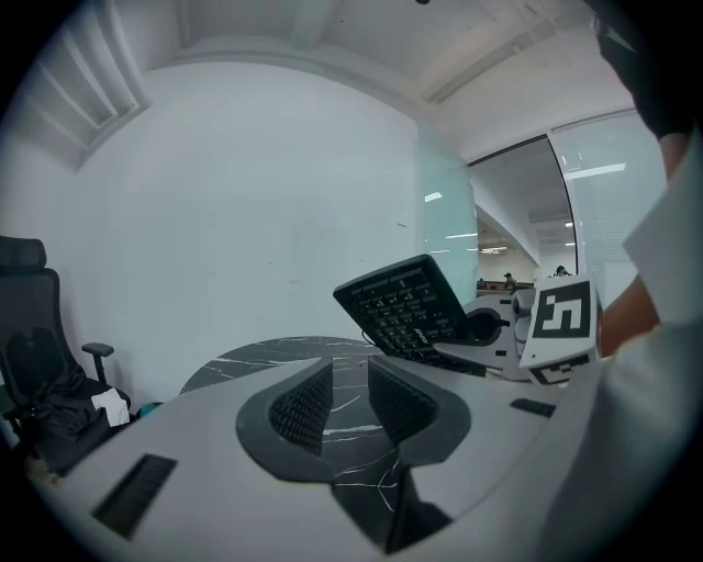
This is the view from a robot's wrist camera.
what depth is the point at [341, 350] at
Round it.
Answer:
Approx. 69 centimetres.
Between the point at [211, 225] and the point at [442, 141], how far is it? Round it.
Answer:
Approx. 203 centimetres.
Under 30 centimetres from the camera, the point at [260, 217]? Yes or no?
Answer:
No.
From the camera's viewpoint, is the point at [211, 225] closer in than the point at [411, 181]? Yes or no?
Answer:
Yes.
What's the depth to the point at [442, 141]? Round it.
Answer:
Approx. 125 centimetres.
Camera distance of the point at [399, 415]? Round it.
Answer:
Approx. 8 centimetres.
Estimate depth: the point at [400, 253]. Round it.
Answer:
Approx. 104 centimetres.
